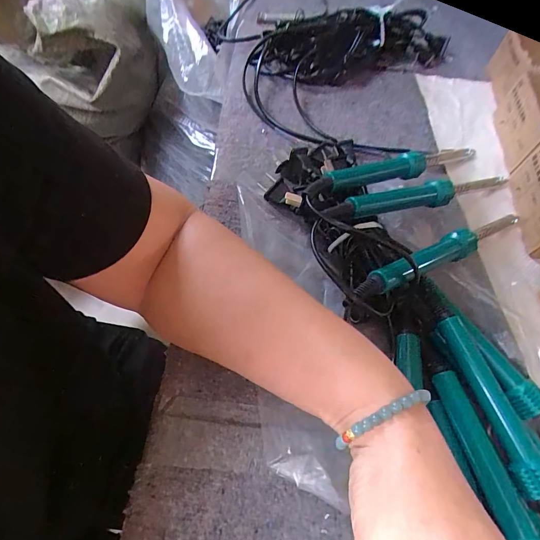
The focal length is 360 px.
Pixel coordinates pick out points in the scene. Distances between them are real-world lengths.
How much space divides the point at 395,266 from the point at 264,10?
43.9 centimetres

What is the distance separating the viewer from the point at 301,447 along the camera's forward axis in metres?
0.244

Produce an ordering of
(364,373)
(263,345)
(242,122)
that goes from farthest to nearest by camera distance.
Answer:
(242,122) → (263,345) → (364,373)

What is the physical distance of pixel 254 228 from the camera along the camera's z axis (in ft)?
1.084

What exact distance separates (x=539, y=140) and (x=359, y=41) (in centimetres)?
21.9

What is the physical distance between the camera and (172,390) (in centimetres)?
26.1

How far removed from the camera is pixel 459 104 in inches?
17.87

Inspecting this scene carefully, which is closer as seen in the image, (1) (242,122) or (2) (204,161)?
(1) (242,122)

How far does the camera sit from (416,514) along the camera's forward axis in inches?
5.72

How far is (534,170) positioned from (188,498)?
1.344 feet

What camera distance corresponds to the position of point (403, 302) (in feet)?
0.896

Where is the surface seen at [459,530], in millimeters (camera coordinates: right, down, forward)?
(75, 103, 142)

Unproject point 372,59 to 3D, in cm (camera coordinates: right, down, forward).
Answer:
(12.7, -26.1, 46.0)

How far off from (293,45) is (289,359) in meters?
0.370

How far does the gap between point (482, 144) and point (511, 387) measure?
0.945 feet

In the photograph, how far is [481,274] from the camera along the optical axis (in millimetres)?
305

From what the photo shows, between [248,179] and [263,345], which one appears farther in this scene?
[248,179]

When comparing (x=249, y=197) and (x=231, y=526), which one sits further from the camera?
(x=249, y=197)

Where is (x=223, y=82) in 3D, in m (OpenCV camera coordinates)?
(-0.061, -0.248, 0.482)

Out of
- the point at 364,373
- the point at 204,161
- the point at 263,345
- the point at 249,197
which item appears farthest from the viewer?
the point at 204,161

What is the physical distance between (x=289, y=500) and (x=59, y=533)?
27.6cm

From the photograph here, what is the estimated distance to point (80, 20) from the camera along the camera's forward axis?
1.614 feet

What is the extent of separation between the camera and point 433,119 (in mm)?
425
